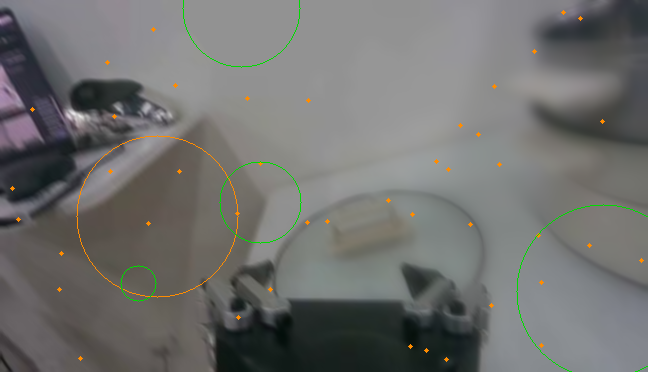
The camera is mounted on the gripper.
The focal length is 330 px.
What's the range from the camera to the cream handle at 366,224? I'd say 442 mm.
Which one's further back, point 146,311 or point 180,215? Farther: point 146,311
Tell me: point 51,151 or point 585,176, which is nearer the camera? Pretty sure it's point 585,176.
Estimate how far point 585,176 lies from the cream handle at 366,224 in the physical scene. Close to 239 mm.
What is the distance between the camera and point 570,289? Depth: 326 mm.
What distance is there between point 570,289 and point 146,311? Approximately 972 mm.
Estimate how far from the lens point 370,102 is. Approximately 626 mm.
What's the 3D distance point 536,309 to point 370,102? Around 431 mm.
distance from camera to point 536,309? Approximately 320 mm.
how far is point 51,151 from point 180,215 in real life 268 mm
